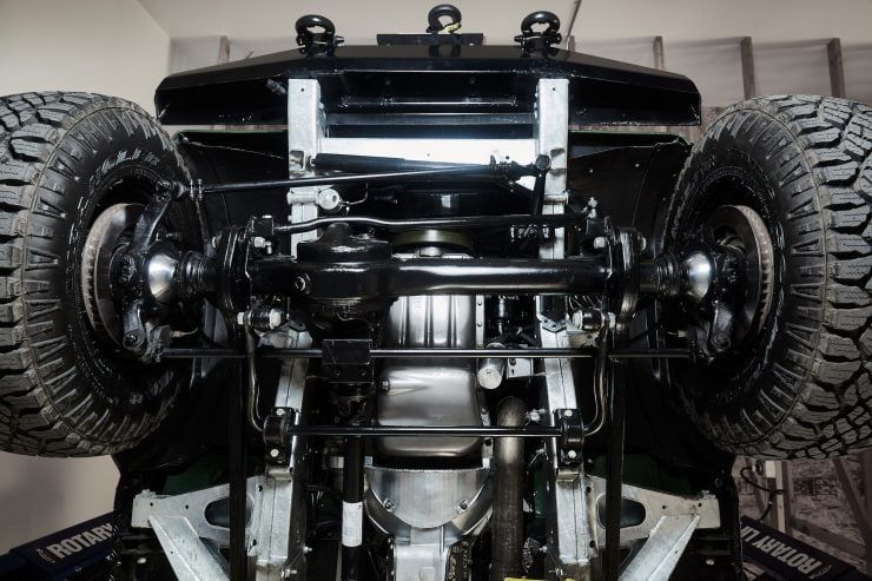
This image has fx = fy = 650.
Q: which is larger the silver metal panel at (435, 150) or the off-road tire at (810, 276)
A: The off-road tire.
Q: Which would the camera see as farther away: the silver metal panel at (435, 150) or the off-road tire at (810, 276)?
A: The silver metal panel.
